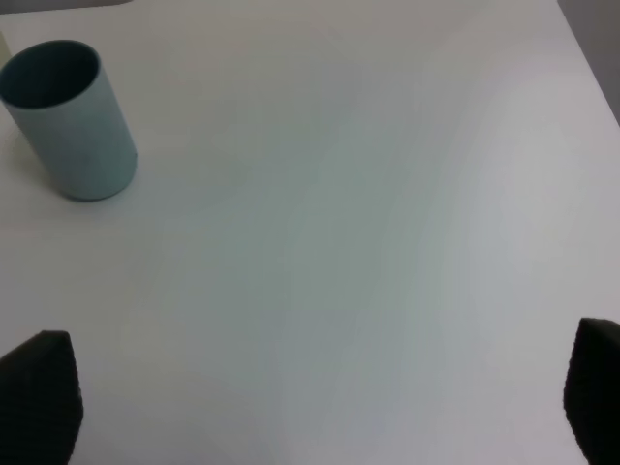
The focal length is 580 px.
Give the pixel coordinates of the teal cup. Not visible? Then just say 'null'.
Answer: (69,120)
